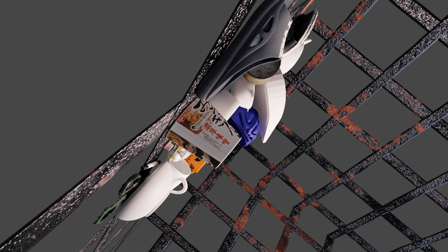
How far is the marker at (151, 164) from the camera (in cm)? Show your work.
Opposite edges: (140, 168), (160, 161)
True span parallel to the image plane ≈ 4.9 cm
Span in pixels = √((160 - 140)² + (168 - 161)²) = 21 px
Focal length ≈ 320 px
Distance = focal length · true span / span in pixels = 320 · 4.9 / 21 = 74.7 cm
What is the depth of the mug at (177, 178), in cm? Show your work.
Opposite edges: (177, 161), (182, 193)
True span parallel to the image plane ≈ 9.2 cm
Span in pixels = √((182 - 177)² + (193 - 161)²) = 32 px
Distance = focal length · true span / span in pixels = 320 · 9.2 / 32 = 92.0 cm
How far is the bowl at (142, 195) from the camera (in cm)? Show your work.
Opposite edges: (170, 164), (117, 218)
True span parallel to the image plane ≈ 18.6 cm
Span in pixels = √((170 - 117)² + (218 - 164)²) = 76 px
Distance = focal length · true span / span in pixels = 320 · 18.6 / 76 = 78.3 cm
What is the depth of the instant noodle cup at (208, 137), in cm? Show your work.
Opposite edges: (181, 114), (228, 154)
True span parallel to the image plane ≈ 13.1 cm
Span in pixels = √((228 - 181)² + (154 - 114)²) = 62 px
Distance = focal length · true span / span in pixels = 320 · 13.1 / 62 = 67.6 cm
